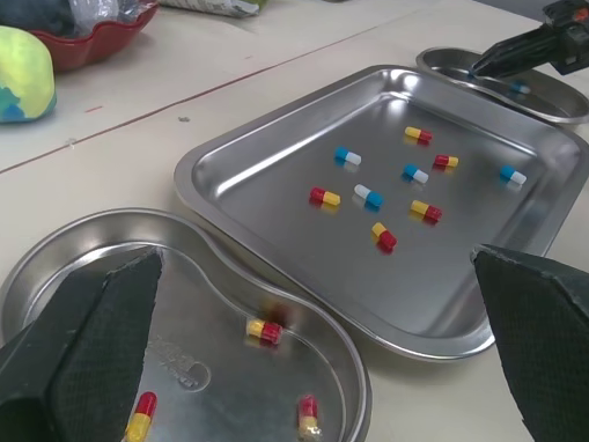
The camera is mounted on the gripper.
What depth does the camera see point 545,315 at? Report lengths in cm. 7.5 cm
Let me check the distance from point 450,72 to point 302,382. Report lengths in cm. 43.0 cm
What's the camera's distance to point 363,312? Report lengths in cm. 21.9 cm
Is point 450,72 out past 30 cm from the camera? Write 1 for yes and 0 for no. 1
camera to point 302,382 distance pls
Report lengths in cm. 20.8 cm
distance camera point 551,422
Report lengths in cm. 7.4 cm
